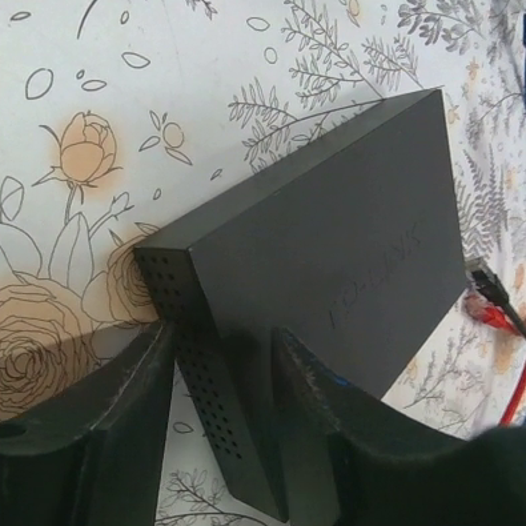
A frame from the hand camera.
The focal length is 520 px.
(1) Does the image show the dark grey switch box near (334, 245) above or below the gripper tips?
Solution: above
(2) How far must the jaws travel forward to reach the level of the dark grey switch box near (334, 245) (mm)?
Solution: 37 mm
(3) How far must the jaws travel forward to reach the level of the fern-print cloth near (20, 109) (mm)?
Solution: 27 mm
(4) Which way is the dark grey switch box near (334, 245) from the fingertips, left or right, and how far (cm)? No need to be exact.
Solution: 4 cm to the right
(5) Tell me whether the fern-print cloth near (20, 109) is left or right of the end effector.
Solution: left
